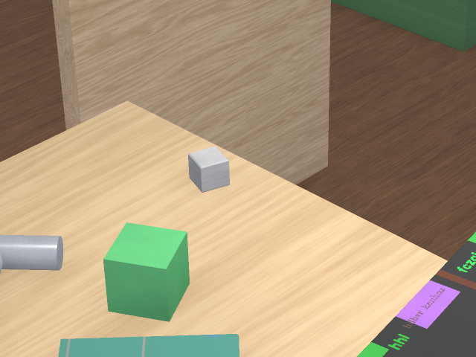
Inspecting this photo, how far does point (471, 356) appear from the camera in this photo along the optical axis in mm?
608

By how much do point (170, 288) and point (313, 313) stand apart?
10.8 cm

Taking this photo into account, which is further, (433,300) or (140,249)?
(140,249)

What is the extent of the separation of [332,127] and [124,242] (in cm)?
177.9

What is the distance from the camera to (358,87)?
286.9cm

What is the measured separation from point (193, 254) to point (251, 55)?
1.282 metres

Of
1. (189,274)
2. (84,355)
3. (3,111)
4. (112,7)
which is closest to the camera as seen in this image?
(84,355)

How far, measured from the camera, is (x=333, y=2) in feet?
10.613

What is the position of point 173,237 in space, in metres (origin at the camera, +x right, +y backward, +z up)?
(-0.048, -0.981, -0.044)

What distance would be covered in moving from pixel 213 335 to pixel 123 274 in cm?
8.2

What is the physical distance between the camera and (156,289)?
0.961 meters

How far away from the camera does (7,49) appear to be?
10.040ft

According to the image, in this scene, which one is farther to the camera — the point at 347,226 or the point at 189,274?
the point at 347,226

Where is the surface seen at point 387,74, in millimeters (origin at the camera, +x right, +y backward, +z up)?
(331, -2918, 232)

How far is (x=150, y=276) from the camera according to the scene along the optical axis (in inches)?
37.61

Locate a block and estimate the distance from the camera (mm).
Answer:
(209, 169), 1109 mm

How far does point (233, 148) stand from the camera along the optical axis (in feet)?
7.726

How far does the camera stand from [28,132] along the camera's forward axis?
273.9 cm
